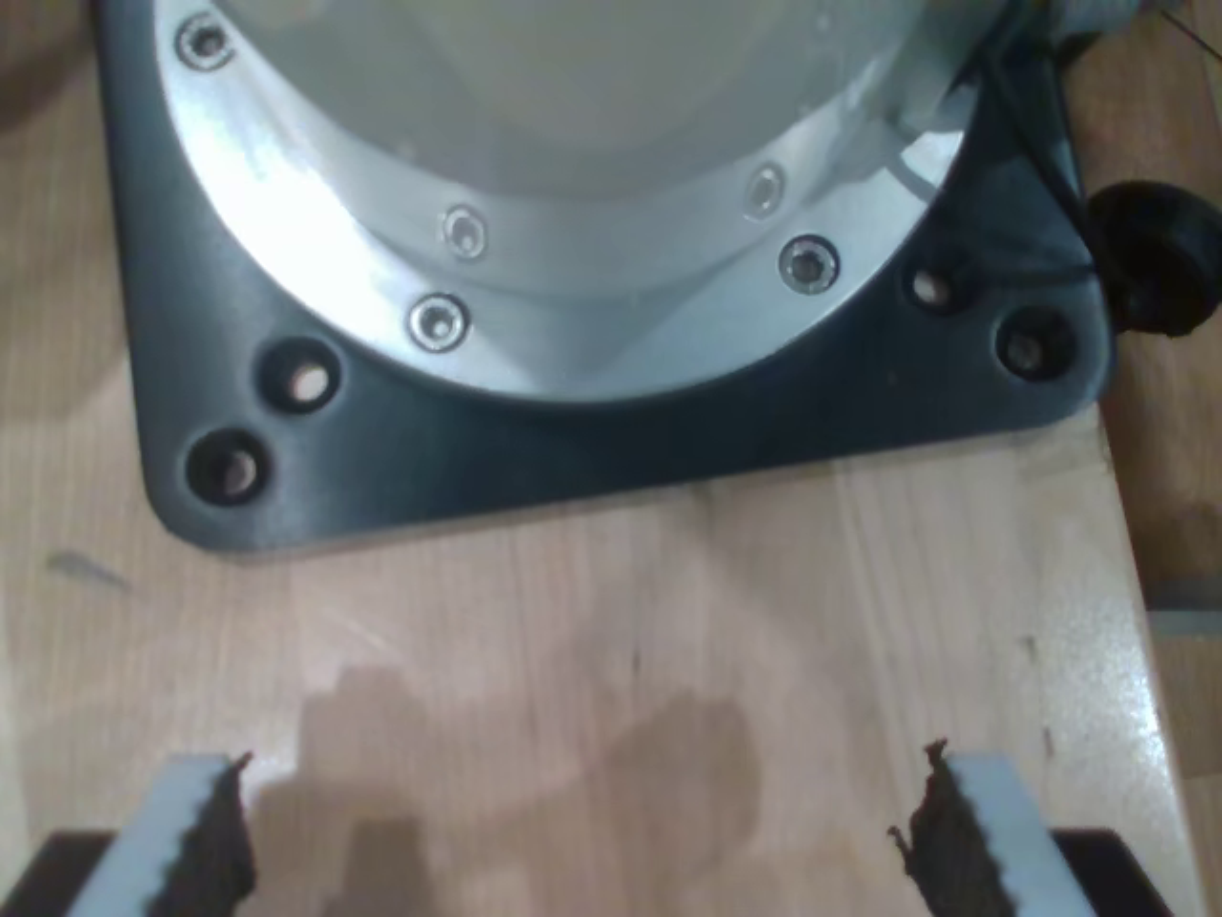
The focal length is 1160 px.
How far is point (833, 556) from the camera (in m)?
0.179
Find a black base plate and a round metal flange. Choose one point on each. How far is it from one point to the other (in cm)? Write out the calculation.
Black base plate: pixel (892, 373), depth ≈ 17.6 cm
Round metal flange: pixel (659, 314), depth ≈ 16.6 cm
Gap in the image plane ≈ 3.6 cm
Depth gap = 17.6 - 16.6 = 1.0 cm
Distance = √(gap in the image plane² + depth gap²) = √(3.6² + 1.0²) = 3.7 cm
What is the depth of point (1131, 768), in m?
0.176
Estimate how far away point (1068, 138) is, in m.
0.180
